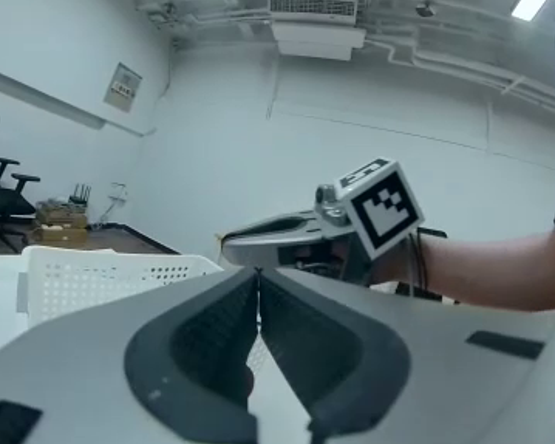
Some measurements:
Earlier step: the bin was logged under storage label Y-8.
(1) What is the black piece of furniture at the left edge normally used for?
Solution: Sitting on
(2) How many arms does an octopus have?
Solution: An octopus has eight arms.
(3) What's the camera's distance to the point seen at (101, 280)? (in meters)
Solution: Around 0.35 meters.
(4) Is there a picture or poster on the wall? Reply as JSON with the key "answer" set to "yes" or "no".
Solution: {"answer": "yes"}
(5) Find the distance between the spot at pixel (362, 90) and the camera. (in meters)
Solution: Around 2.35 meters.
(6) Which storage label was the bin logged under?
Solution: The bin was logged under storage label Y-8.
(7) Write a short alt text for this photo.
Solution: A wide-angle view past a gripper's dark jaws shows a second gripper with a marker cube, beside a person's arm in a white-walled room.
